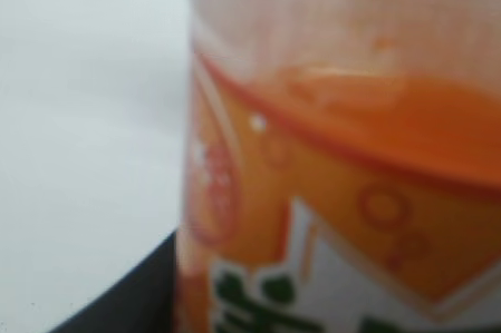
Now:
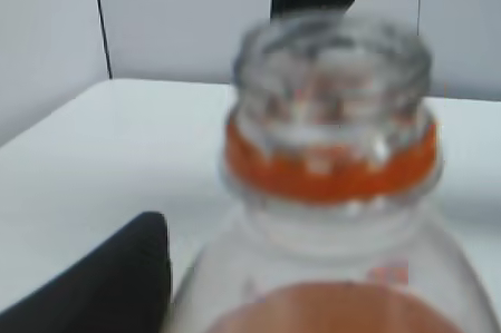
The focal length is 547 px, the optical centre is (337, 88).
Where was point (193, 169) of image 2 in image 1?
[170, 47]
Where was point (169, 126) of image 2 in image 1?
[146, 6]
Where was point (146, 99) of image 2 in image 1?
out of view
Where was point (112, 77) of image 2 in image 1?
out of view
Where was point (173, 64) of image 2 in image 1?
out of view
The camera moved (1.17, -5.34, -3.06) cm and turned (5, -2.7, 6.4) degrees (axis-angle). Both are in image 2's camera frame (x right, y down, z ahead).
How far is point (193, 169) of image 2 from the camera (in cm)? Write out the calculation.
Match in image 1: (170, 47)
Lens distortion: small
Corrected for the turn = (170, 47) rotated by (-5, 2.7, -6.4) degrees = (197, 112)
Parallax in y = 112 − 169 = -57 px
Pixels from centre = 112 − 88 = 24 px
Depth = (focal length × move down − pixels from centre × move ahead) ÷ parallax = (547 × (-5.34) − 24 × (-3.06)) ÷ (-57) = (-2920.98 − (-73.44)) ÷ (-57) = -2847.54 ÷ (-57) = 50.0 cm
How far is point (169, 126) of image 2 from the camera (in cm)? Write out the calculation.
Match in image 1: (146, 6)
Lens distortion: small
Corrected for the turn = (146, 6) rotated by (-5, 2.7, -6.4) degrees = (171, 75)
Parallax in y = 75 − 126 = -51 px
Pixels from centre = 75 − 88 = -13 px
Depth = (focal length × move down − pixels from centre × move ahead) ÷ parallax = (547 × (-5.34) − (-13) × (-3.06)) ÷ (-51) = (-2920.98 − 39.78) ÷ (-51) = -2960.76 ÷ (-51) = 58.1 cm
